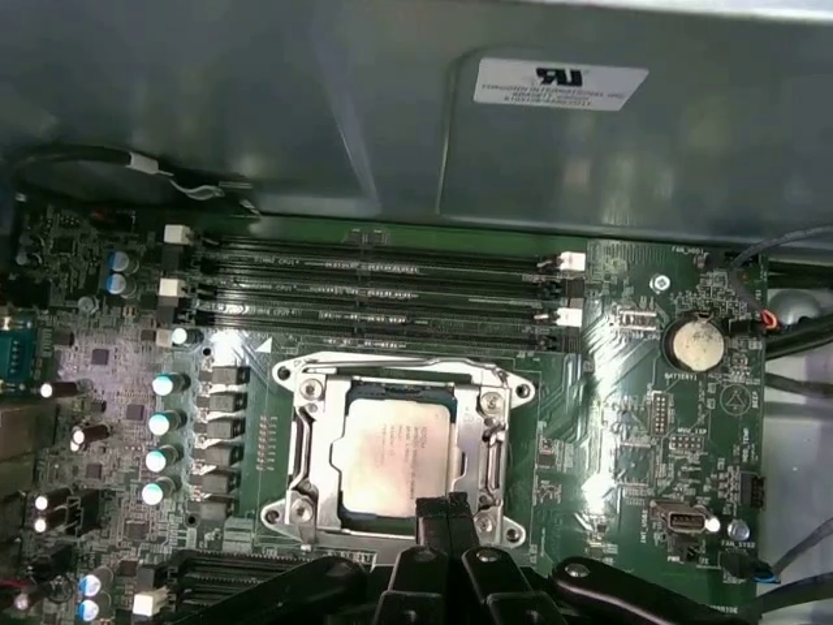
The round coin battery stays where it is. Does the cpu cover @ (302, 444) need to be moved left or right to reach it?
right
To get to the cpu cover @ (302, 444), what vertical direction in the photo does the round coin battery need to move in?
down
Is the width of the round coin battery larger than 1.7in? Reply YES or NO.
NO
